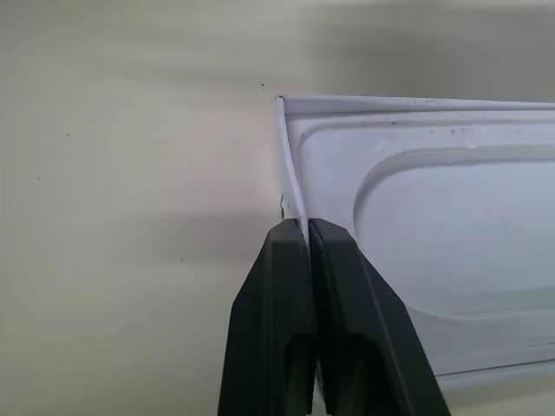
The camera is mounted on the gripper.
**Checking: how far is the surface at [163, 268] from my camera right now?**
4.3 inches

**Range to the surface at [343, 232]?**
3.2 inches

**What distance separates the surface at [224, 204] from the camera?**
4.7 inches

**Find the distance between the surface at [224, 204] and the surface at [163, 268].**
1.1 inches

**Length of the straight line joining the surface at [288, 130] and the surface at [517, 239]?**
3.3 inches

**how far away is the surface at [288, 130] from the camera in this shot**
4.6 inches

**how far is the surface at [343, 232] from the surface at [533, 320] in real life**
2.7 inches

